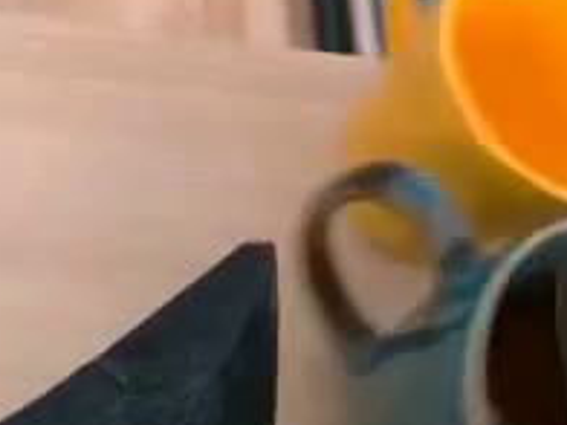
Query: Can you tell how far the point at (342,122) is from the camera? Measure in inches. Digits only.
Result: 14.8
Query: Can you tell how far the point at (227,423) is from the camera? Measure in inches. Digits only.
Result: 3.1
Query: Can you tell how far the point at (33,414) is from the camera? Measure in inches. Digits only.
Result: 2.7
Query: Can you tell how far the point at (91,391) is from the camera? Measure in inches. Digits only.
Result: 2.8
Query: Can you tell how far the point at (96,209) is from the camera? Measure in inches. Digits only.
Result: 12.8
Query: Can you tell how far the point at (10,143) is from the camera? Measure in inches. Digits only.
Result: 12.6
